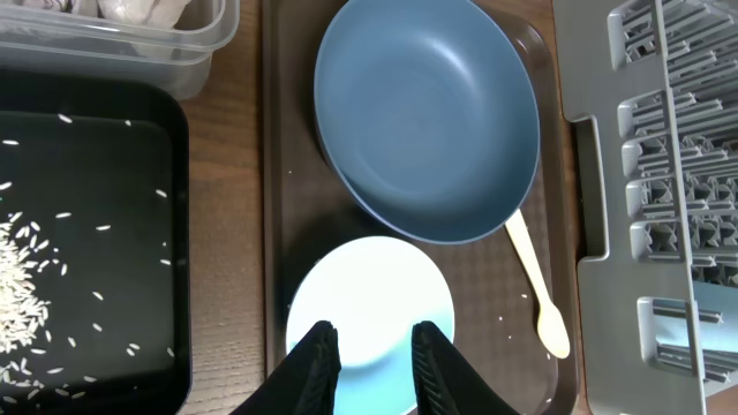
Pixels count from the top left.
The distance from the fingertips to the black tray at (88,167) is 9 in.
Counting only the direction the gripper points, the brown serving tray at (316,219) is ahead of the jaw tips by 7 in.
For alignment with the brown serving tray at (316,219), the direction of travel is left.
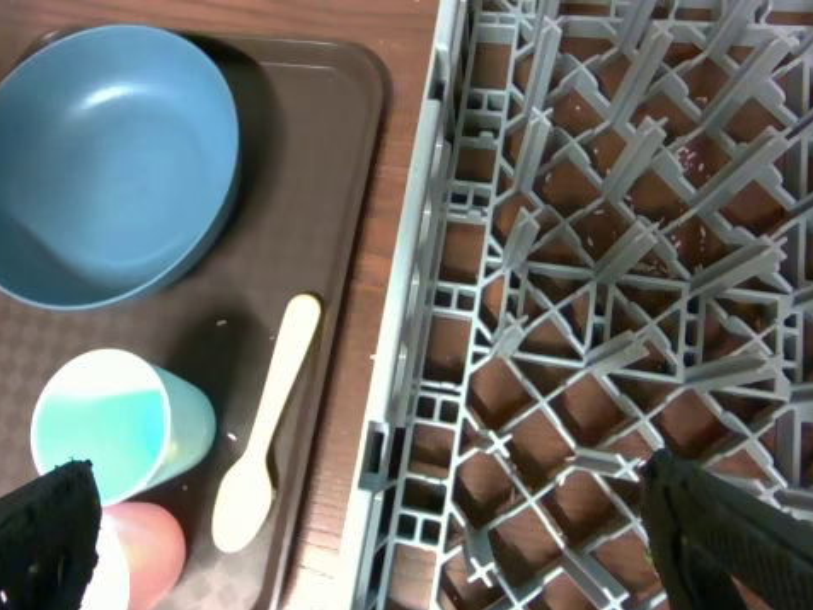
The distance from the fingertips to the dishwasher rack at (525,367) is 10 in.
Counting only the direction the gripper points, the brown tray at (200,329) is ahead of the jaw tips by 10 in.
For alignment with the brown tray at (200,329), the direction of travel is left.
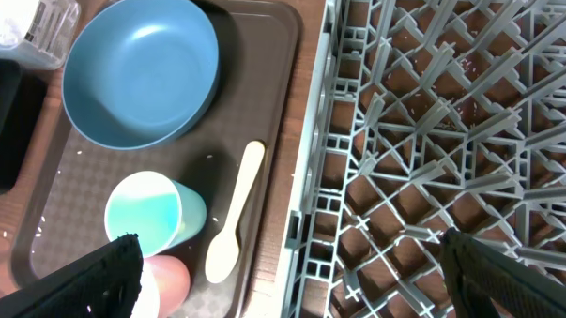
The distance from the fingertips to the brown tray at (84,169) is 15 in.
